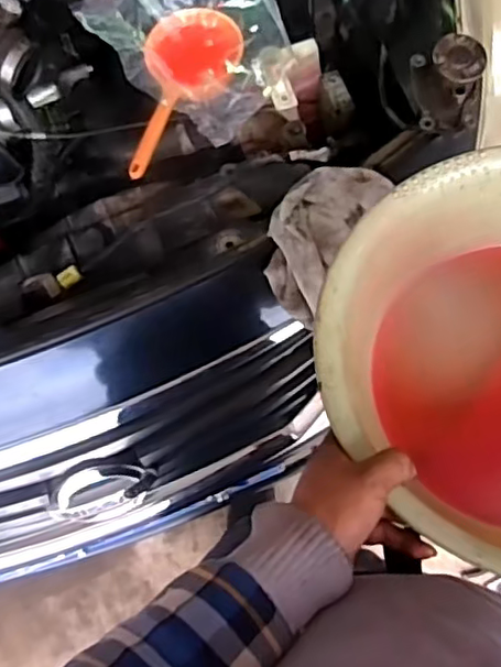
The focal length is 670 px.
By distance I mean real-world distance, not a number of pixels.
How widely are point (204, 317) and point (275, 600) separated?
641 mm

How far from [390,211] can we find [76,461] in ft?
1.492

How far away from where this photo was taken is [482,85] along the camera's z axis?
758 mm

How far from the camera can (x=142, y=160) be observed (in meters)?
0.740

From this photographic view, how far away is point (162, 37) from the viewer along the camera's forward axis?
791mm

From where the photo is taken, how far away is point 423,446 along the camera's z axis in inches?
23.72

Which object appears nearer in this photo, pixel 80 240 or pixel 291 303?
pixel 291 303

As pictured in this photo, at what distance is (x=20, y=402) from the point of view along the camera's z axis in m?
1.577

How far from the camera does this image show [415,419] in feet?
1.988

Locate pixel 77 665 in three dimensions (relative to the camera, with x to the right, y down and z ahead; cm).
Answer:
(-9.4, 18.3, 37.9)

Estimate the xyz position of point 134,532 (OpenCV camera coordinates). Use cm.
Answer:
(-17.1, 30.2, 103.8)

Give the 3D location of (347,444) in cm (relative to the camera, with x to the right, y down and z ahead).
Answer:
(7.2, 8.0, 48.2)

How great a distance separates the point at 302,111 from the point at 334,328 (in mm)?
492

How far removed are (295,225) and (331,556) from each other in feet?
1.248

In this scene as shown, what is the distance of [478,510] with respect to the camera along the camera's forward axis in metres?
0.580

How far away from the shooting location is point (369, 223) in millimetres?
580

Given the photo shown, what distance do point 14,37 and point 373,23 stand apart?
1.729ft

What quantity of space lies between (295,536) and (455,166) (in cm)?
35.2

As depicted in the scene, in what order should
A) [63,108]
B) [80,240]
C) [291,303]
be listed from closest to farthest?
[291,303] → [80,240] → [63,108]

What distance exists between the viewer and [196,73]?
784mm

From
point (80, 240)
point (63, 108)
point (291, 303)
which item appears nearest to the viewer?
point (291, 303)

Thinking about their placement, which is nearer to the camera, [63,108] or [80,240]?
[80,240]
